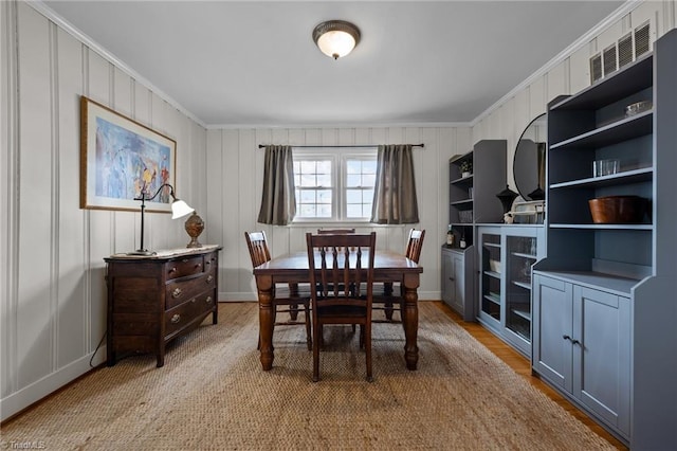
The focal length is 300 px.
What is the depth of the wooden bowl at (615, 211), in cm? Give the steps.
Edges: (589, 209), (649, 209)
Actual span ≈ 31.9 cm
Span in pixels = 649 - 589 = 60 px
Depth = focal length · actual span / span in pixels = 300 · 31.9 / 60 = 159.5 cm
